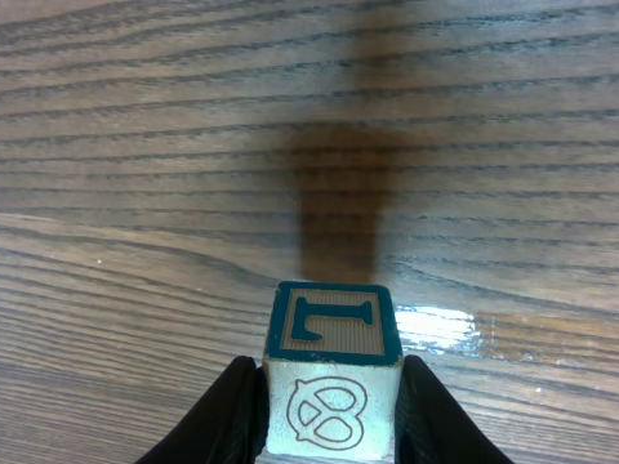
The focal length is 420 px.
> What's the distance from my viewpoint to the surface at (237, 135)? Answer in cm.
12.4 centimeters
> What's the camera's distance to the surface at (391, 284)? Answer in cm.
13.5 centimeters
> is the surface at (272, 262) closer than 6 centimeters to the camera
nope
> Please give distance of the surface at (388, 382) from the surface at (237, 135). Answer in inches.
3.1 inches
